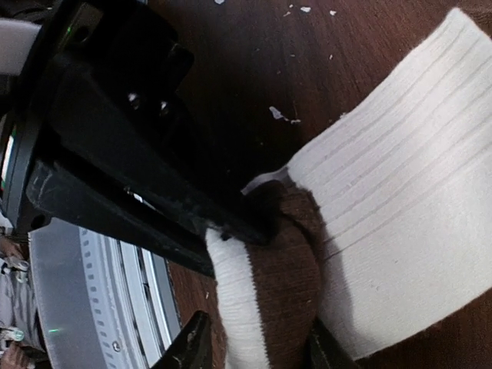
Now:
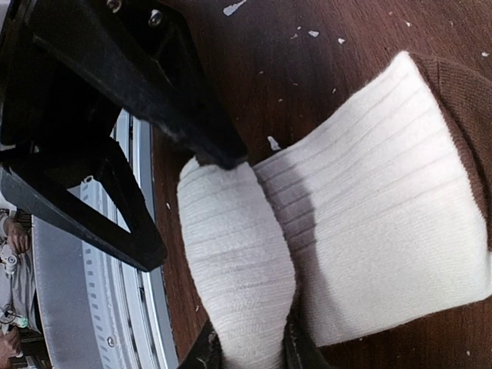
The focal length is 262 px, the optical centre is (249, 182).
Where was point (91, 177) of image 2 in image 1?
moved
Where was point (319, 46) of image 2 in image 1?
[312, 20]
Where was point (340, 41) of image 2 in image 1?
[332, 13]
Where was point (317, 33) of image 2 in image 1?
[309, 8]
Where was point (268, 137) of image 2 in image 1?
[270, 108]
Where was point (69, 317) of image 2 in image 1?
[72, 328]
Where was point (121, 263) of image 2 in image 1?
[122, 261]
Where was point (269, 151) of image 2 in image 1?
[272, 121]
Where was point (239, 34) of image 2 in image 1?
[232, 19]
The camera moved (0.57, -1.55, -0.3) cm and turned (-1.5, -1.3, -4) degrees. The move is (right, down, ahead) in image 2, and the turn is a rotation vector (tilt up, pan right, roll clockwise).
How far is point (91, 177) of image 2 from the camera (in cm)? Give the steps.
Match in image 1: it moved, so can't triangulate
Depth by eye ≈ 12.0 cm
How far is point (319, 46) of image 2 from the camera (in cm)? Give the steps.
Match in image 1: (312, 20)
Lens distortion: too large to triangulate
Depth by eye ≈ 10.5 cm
